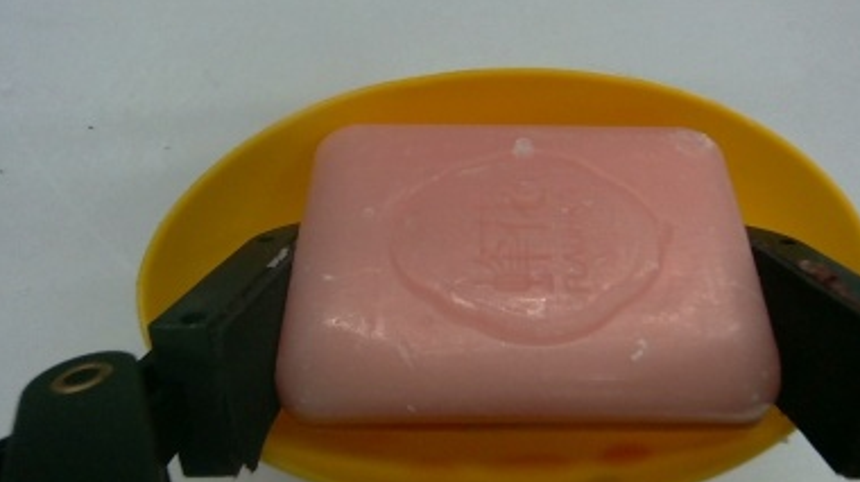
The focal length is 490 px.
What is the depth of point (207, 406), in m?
0.063
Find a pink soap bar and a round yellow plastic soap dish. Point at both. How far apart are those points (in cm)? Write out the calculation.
Pink soap bar: pixel (526, 288), depth ≈ 7.1 cm
Round yellow plastic soap dish: pixel (245, 198), depth ≈ 9.0 cm
Gap across the image ≈ 5.1 cm
Depth gap = 9.0 - 7.1 = 1.9 cm
Distance = √(gap across the image² + depth gap²) = √(5.1² + 1.9²) = 5.4 cm
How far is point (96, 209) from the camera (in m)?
0.139
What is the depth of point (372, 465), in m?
0.071
